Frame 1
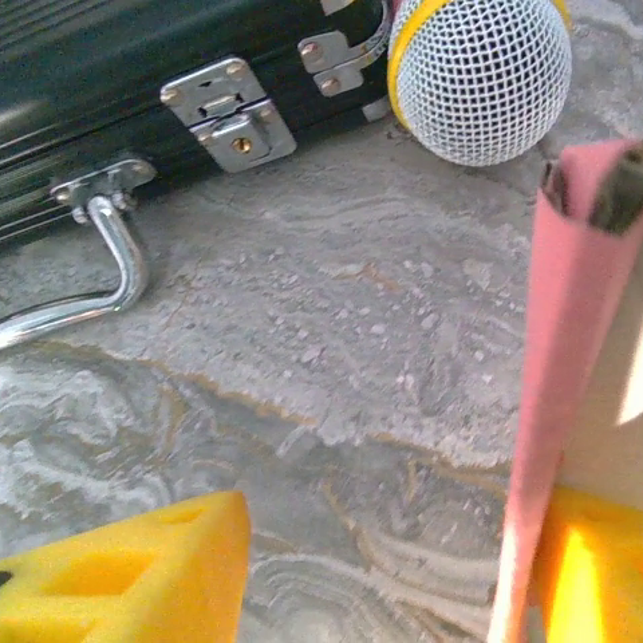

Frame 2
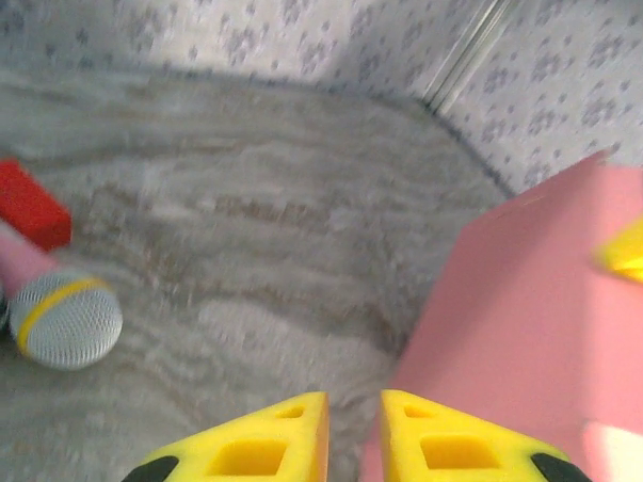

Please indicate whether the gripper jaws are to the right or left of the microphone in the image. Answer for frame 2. right
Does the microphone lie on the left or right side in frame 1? right
